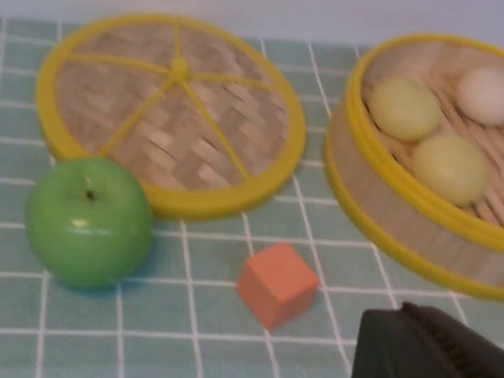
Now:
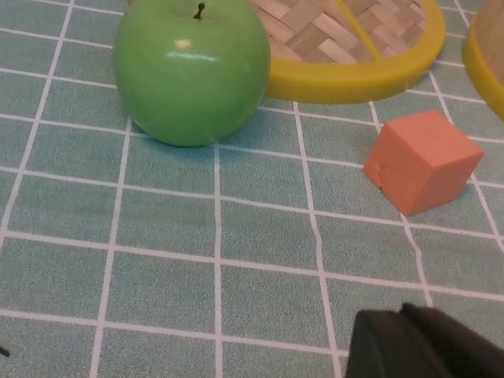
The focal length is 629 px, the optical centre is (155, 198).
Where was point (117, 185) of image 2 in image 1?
[39, 331]
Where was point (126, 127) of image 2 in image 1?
[43, 271]
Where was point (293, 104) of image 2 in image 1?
[180, 224]
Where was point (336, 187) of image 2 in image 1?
[214, 309]
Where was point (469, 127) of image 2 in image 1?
[323, 231]
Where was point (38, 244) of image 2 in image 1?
out of view
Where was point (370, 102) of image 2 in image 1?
[243, 214]
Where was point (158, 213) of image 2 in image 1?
[73, 354]
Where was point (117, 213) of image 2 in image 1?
[40, 360]
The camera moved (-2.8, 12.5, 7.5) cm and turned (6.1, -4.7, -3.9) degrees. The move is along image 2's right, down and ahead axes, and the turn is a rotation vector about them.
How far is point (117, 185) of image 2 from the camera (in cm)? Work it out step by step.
Same point in image 1: (39, 331)
Lens distortion: small
With the camera's turn undone = (39, 331) rotated by (-6.1, 4.7, 3.9) degrees = (78, 394)
Disparity in y = 394 - 185 = 209 px
Pixels from centre = 394 - 198 = 196 px
Depth = (focal length * move down - pixels from centre * move ahead) / disparity = (629 * 12.5 - 196 * 7.5) / 209 = (7862.5 - 1470) / 209 = 6392.5 / 209 = 30.6 cm
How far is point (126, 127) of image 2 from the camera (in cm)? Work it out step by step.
Same point in image 1: (43, 271)
Lens distortion: small
With the camera's turn undone = (43, 271) rotated by (-6.1, 4.7, 3.9) degrees = (87, 333)
Disparity in y = 333 - 127 = 206 px
Pixels from centre = 333 - 198 = 135 px
Depth = (focal length * move down - pixels from centre * move ahead) / disparity = (629 * 12.5 - 135 * 7.5) / 206 = (7862.5 - 1012.5) / 206 = 6850 / 206 = 33.3 cm
